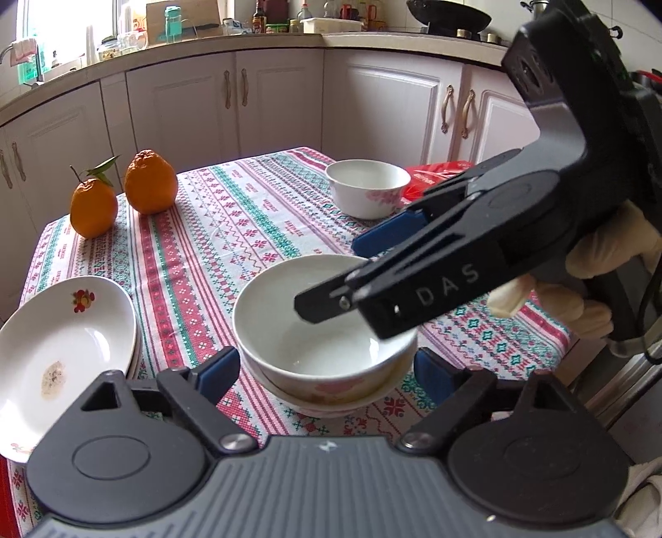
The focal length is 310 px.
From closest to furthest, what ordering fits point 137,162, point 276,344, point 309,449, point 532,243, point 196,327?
point 309,449 < point 532,243 < point 276,344 < point 196,327 < point 137,162

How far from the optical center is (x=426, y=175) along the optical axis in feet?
1.802

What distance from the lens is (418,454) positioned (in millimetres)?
57

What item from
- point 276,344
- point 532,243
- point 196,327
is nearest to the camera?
point 532,243

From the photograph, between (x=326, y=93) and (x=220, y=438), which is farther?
(x=326, y=93)

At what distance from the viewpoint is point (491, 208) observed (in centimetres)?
9.0

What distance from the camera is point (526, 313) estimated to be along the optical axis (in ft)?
0.885

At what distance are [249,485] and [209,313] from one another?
232mm

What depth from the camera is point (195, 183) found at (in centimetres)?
46.6

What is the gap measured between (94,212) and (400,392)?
1.374 ft

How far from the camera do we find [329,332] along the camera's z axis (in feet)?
0.630

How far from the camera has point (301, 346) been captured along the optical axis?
0.186 meters

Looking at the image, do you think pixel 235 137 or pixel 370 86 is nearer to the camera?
pixel 370 86

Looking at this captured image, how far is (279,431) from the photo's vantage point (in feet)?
0.601

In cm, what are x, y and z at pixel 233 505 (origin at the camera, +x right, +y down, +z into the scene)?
(-1.6, 3.9, 4.1)

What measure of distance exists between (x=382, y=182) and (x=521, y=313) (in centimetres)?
25.4

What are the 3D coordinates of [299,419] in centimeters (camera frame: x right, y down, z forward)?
(-1.9, 9.4, 19.0)

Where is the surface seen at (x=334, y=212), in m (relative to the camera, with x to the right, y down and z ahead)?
(0.008, -0.087, 0.403)

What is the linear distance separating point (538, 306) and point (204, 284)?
350 millimetres

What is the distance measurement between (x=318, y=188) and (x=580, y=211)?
1.334 feet

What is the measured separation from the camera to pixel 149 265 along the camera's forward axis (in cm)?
30.4

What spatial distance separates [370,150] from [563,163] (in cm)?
106.1

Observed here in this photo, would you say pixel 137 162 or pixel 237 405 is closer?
pixel 237 405
